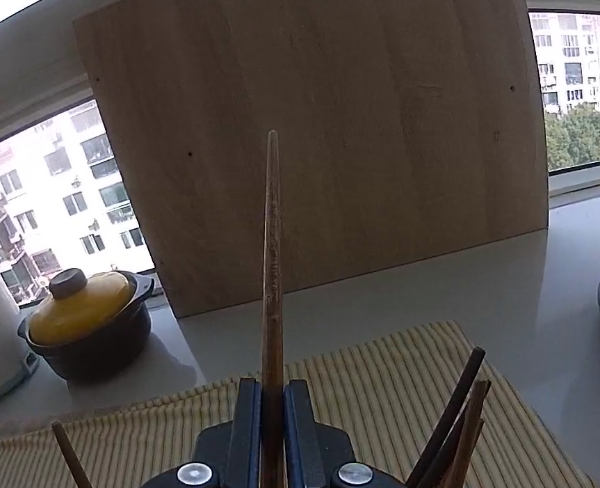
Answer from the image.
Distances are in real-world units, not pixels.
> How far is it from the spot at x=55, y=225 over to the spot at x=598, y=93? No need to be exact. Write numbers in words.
ninety-six centimetres
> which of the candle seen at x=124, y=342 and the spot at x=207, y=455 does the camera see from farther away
not in frame
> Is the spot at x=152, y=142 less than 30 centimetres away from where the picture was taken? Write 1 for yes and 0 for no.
0
